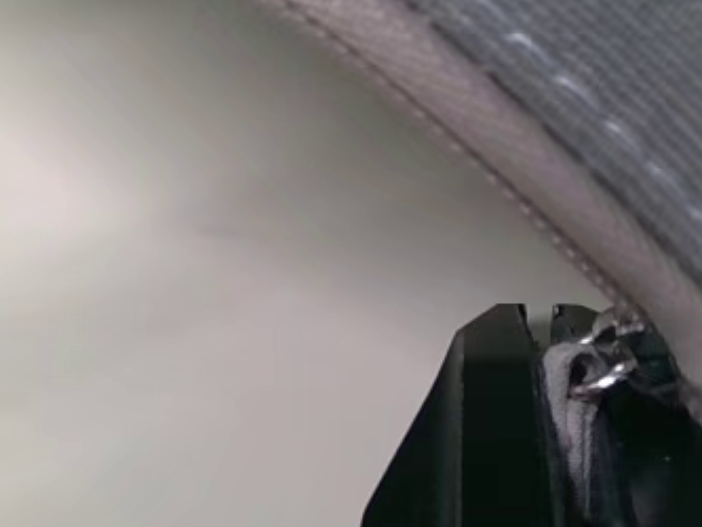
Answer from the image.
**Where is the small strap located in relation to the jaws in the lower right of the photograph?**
The small strap is between the black jaws.

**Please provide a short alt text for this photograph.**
A black gripper is positioned at the zip pull of a grey fabric item above a pale surface.

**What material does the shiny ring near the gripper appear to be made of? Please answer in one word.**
Metal

**Does the camera see the spot at (481, 87) from a shorter distance than the spot at (32, 306)? (Y/N)**
Y

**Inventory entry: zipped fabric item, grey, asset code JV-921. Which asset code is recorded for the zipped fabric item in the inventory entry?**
The recorded asset code is JV-921.

